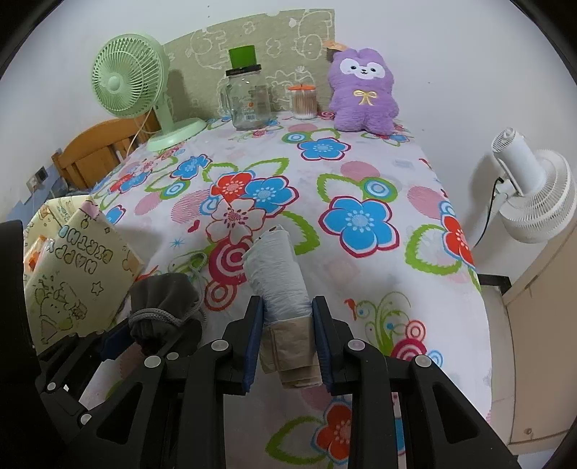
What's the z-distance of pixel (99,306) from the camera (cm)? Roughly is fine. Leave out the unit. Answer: 14
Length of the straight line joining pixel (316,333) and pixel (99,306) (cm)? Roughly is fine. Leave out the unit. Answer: 19
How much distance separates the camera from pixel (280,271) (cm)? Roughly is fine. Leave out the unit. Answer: 12
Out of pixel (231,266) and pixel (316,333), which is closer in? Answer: pixel (316,333)
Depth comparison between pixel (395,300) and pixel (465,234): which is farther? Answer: pixel (465,234)
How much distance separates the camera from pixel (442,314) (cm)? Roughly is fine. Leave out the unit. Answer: 14
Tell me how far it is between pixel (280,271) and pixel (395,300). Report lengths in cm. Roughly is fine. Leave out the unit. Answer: 10
